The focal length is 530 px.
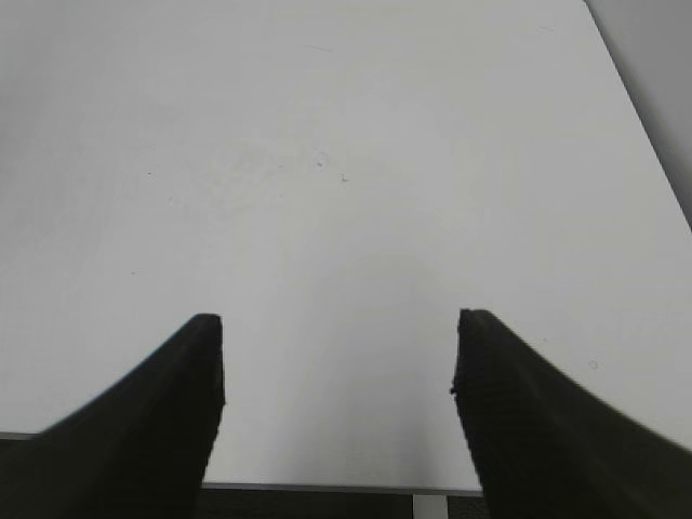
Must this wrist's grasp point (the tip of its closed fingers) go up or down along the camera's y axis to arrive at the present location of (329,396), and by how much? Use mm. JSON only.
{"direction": "down", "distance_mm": 77}

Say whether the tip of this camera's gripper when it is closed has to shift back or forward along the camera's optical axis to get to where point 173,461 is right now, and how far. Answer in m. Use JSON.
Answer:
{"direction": "back", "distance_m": 0.032}

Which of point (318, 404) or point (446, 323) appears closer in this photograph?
point (318, 404)

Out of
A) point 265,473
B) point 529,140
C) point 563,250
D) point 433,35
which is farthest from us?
point 433,35

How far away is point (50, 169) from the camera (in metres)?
0.444

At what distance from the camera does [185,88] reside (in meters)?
0.520

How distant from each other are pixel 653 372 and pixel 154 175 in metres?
0.412

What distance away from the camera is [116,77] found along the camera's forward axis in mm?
521

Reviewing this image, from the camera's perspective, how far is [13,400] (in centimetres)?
33.1

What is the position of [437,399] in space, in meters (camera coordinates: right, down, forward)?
(0.059, 0.105, 0.351)

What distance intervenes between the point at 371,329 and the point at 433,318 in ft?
0.153

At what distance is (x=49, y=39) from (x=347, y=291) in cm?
42.0

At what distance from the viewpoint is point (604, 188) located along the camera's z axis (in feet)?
1.575

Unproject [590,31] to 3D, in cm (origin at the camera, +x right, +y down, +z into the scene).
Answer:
(28.8, -24.7, 63.6)

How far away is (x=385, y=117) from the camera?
1.698 ft

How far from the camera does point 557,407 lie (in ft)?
0.263

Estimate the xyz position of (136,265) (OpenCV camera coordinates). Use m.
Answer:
(-0.157, 0.019, 0.396)

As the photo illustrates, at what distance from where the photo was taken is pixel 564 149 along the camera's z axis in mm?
507

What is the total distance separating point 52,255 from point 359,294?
9.01 inches

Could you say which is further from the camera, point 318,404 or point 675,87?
point 675,87

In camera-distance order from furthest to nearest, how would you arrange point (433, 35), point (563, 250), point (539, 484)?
point (433, 35) > point (563, 250) > point (539, 484)

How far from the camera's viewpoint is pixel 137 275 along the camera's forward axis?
0.391m

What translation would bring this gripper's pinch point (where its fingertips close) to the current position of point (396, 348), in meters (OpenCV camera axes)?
(0.035, 0.051, 0.250)

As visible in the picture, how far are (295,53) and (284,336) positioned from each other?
0.331 metres

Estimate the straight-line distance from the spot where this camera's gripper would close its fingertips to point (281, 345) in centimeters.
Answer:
25.4

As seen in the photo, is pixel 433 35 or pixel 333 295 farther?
pixel 433 35

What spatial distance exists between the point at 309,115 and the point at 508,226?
8.43 inches
